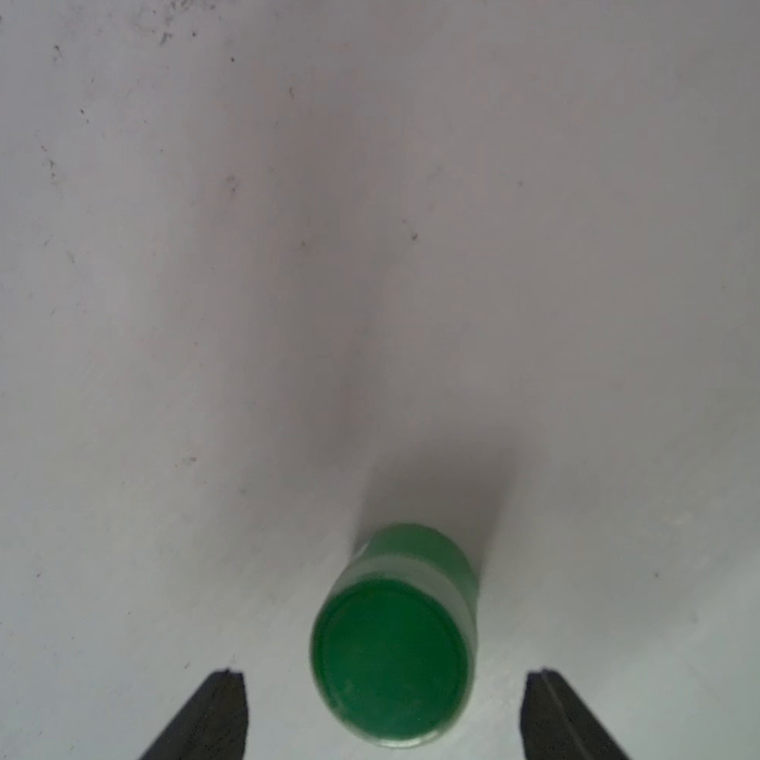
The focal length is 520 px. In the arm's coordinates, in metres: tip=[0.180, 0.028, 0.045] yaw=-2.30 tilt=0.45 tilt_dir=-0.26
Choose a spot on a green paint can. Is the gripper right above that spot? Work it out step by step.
Green paint can: at (389, 647)
Spot straight below the gripper: (389, 675)
Gap right in the picture ≈ 0.000 m
Gap up in the picture ≈ 0.006 m
Picture right, in the arm's axes = (cos(yaw), sin(yaw)) = (cos(-2.30), sin(-2.30)) = (-0.666, -0.746)
Picture up, in the arm's axes = (-sin(yaw), cos(yaw)) = (0.746, -0.666)
Move = gap right × picture right + gap up × picture up = 0.000 × (-0.666, -0.746) + 0.006 × (0.746, -0.666) = (0.004, -0.004) m
New position = tip + move = (0.180, 0.028) + (0.004, -0.004) = (0.184, 0.024) m
Distance to move = √(0.004² + (-0.004)²) = 0.006 m
Lined up (within 0.02 m)? 0.006 < 0.02, so yes
